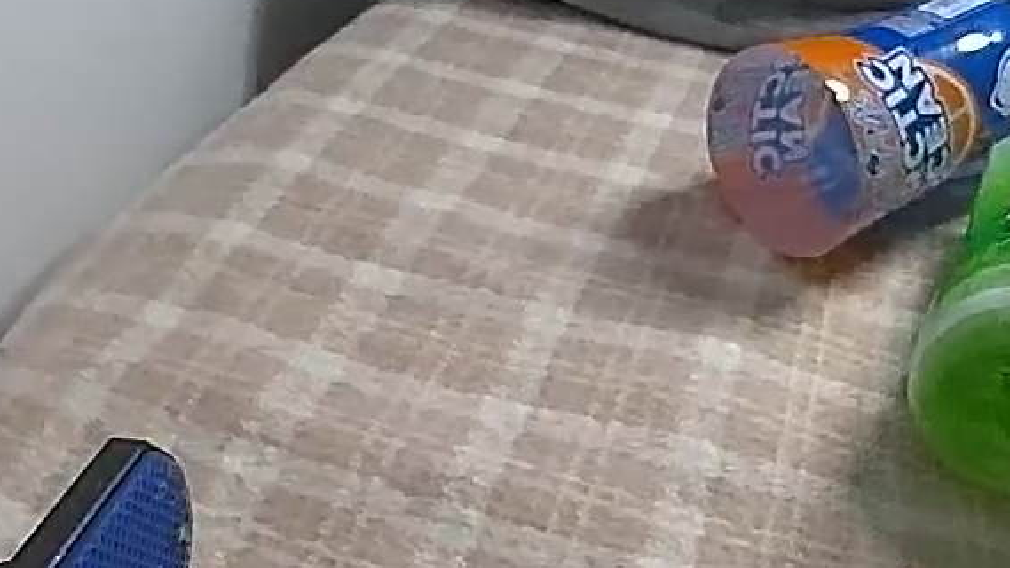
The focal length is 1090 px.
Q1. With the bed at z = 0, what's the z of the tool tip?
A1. The drop is 4.2 inches.

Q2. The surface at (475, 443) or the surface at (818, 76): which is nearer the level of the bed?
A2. The surface at (475, 443) is lower.

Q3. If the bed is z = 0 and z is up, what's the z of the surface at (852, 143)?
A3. It's 2.0 inches up.

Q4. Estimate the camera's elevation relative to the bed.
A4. It's 8.1 inches up.

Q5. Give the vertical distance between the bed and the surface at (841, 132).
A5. Its height is 2.0 inches.

